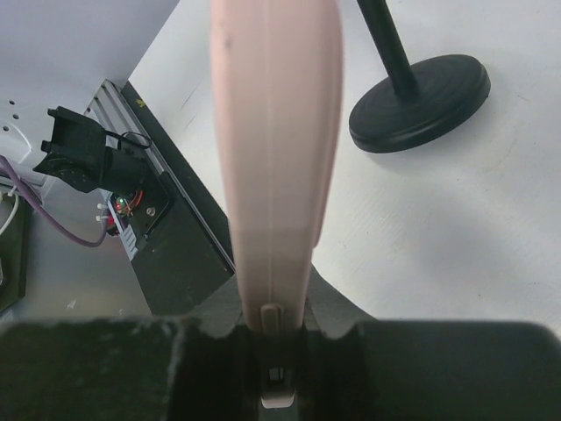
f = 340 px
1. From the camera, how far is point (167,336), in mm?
Roughly 34 mm.
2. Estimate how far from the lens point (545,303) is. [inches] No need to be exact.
Roughly 9 in from the viewpoint.
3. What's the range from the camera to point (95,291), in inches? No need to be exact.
The camera is 21 in from point (95,291).
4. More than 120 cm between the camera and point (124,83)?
no
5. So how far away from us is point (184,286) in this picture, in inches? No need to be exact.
It's about 17 in away.
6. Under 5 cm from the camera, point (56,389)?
yes
